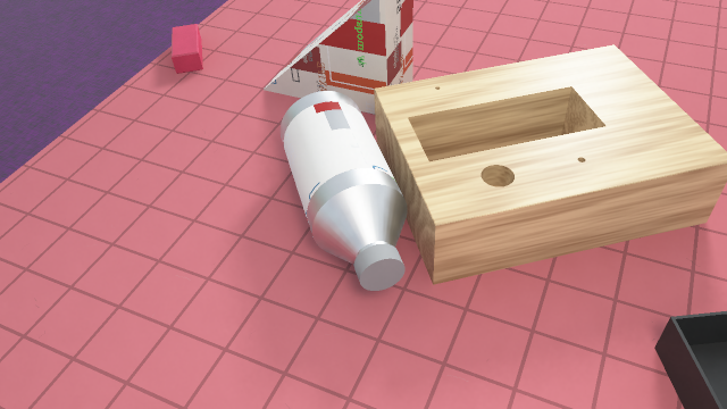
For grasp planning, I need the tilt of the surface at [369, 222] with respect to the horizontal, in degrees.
33
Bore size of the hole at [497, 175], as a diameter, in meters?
0.022
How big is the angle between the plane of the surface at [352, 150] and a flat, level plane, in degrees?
12
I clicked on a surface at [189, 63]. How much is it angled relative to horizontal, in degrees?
90
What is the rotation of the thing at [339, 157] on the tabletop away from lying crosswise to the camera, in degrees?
73
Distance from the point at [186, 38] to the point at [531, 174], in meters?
0.406
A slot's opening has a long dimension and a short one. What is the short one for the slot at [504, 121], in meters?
0.053
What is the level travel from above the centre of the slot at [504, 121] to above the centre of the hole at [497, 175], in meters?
0.060
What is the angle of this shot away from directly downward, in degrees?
45
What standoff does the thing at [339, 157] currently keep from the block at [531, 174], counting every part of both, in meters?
0.006
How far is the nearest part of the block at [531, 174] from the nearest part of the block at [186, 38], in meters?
0.223
